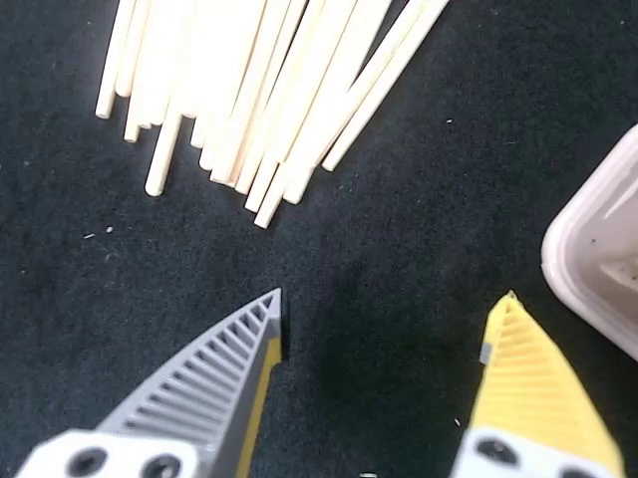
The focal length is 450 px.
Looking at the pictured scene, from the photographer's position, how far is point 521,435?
8.5cm

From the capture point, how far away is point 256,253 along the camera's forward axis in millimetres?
182

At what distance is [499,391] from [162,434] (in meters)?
0.07

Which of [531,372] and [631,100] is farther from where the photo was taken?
[631,100]

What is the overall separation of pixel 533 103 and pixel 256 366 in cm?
13.9

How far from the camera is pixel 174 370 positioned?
0.327 ft

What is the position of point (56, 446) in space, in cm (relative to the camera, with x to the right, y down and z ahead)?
(-4.3, 3.4, 7.4)

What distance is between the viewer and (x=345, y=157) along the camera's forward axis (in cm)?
18.0

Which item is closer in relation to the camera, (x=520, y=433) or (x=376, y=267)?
(x=520, y=433)

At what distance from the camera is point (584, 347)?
0.16 meters

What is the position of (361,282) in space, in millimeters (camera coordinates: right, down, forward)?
(16, 17, 172)

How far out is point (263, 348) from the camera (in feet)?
0.38

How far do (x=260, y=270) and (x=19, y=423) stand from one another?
0.418ft

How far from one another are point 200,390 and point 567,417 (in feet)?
0.24

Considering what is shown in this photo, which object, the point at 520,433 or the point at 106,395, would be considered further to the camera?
the point at 106,395

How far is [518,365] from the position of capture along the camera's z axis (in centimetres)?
10.6

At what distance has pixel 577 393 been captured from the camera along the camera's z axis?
0.309ft

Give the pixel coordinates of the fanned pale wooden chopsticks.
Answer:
(250, 90)
